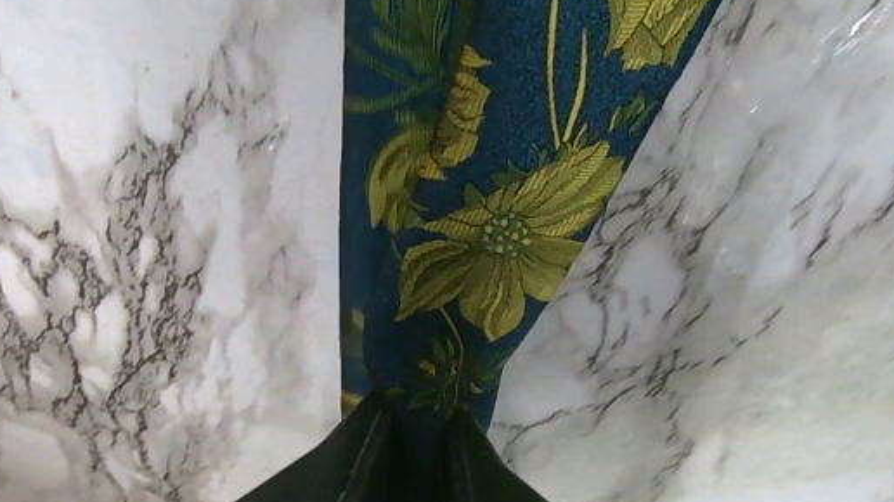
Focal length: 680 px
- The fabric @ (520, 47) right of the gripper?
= yes
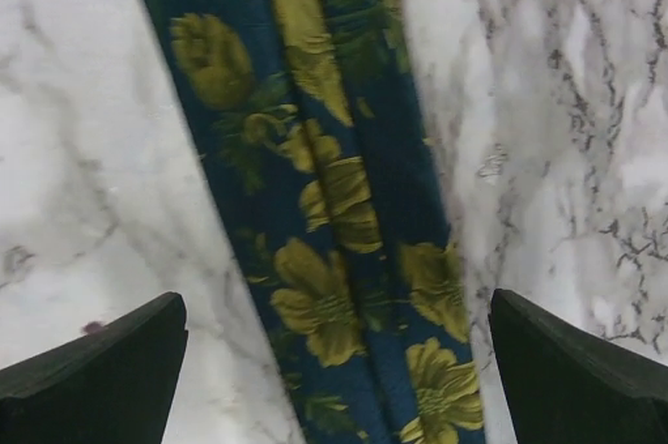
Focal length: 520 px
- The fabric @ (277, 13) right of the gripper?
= no
